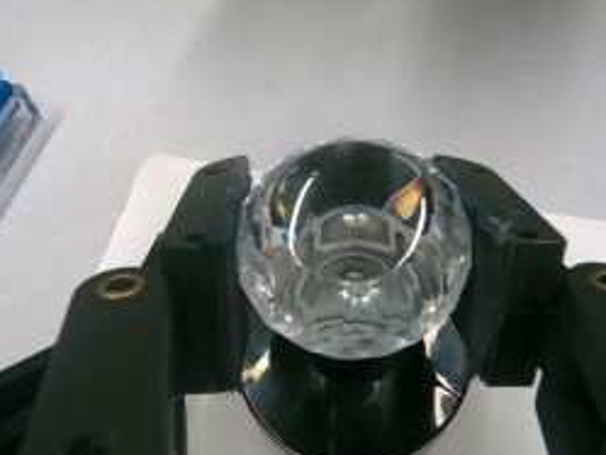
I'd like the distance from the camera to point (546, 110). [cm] About 17 centimeters.
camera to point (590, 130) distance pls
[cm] Close to 17 centimeters.
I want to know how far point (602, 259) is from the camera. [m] 0.14 meters.
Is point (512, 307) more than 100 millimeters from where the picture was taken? No
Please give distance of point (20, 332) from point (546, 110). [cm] My estimate is 17 centimeters.
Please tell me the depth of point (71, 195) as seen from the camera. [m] Somewhere near 0.16 meters.
